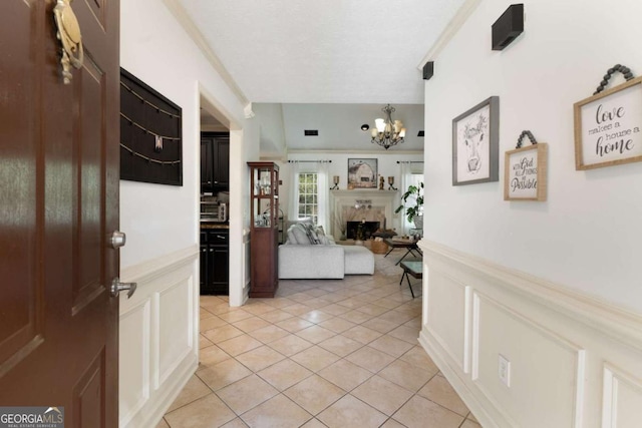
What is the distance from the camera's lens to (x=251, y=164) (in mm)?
3768

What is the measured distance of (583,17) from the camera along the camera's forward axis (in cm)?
106

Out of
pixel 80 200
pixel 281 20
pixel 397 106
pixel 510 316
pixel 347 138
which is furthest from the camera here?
pixel 347 138

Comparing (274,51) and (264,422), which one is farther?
(274,51)

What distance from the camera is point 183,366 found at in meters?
2.01

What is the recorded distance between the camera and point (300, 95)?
10.6 feet

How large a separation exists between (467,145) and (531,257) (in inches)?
32.7

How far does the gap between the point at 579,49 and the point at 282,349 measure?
260 centimetres

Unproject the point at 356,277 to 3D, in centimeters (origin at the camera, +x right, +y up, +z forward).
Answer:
(60, -107, 498)

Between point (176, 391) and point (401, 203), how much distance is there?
718 cm

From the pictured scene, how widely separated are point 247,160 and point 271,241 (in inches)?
42.5

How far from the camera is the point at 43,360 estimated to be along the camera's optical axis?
56 cm

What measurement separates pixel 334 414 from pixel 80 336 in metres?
1.51

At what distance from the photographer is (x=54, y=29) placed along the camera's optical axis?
0.57m

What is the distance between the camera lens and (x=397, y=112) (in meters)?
6.95

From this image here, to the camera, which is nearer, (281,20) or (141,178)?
(141,178)

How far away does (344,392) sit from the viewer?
1938 mm

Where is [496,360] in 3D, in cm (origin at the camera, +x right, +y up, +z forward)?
(94, -78, 157)

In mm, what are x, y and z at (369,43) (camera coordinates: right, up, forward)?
(360, 1260, 2168)

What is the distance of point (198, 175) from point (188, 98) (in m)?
0.54

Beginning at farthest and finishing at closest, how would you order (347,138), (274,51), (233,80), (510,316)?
1. (347,138)
2. (233,80)
3. (274,51)
4. (510,316)

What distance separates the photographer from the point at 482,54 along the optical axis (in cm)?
171
